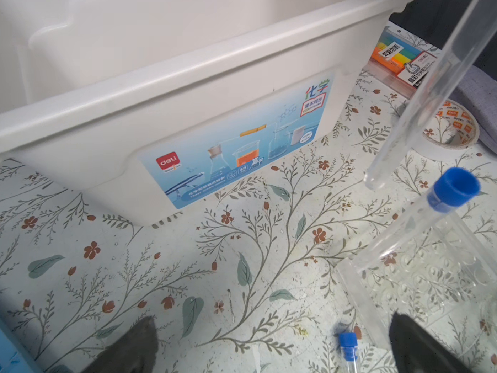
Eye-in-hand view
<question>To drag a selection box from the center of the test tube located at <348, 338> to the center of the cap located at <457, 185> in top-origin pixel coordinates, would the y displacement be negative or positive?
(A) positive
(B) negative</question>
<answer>B</answer>
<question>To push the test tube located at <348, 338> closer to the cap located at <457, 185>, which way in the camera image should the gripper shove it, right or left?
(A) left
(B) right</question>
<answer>B</answer>
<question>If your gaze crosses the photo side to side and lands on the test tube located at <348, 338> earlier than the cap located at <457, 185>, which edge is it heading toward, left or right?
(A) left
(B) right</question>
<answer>B</answer>
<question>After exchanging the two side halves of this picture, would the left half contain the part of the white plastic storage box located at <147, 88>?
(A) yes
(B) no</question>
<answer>B</answer>
